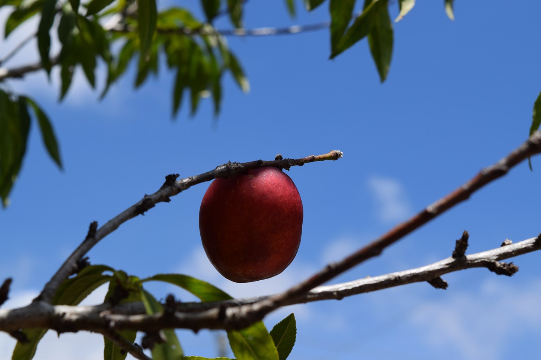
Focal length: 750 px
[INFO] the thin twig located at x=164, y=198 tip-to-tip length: 16 centimeters
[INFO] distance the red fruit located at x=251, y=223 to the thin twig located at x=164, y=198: 5 centimeters
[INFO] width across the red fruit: 6 centimeters
